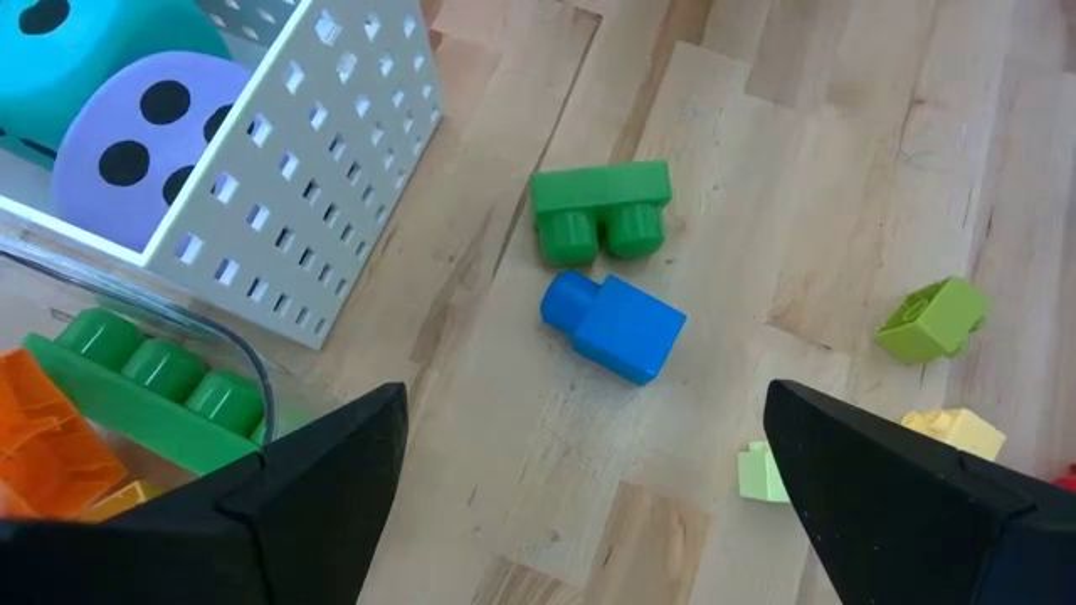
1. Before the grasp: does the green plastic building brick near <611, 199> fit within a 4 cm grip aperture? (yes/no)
no
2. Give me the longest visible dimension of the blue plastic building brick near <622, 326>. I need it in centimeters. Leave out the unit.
5.8
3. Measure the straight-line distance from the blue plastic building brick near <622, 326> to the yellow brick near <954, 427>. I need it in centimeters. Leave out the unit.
14.2
